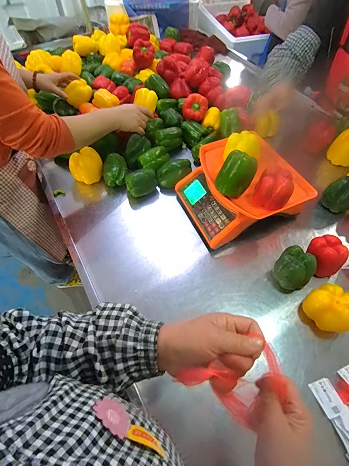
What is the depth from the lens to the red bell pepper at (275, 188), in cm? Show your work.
Edge pixels: (284, 168), (264, 209)
True size across the line of sight ≈ 10.5 cm
Size in pixels = √((284 - 264)² + (209 - 168)²) = 46 px
Focal length ≈ 260 px
Depth = focal length × true size / size in pixels = 260 × 10.5 / 46 = 59.3 cm
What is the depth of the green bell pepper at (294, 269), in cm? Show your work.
Edge pixels: (309, 253), (282, 291)
True size across the line of sight ≈ 11.0 cm
Size in pixels = √((309 - 282)² + (291 - 253)²) = 47 px
Depth = focal length × true size / size in pixels = 260 × 11.0 / 47 = 60.9 cm
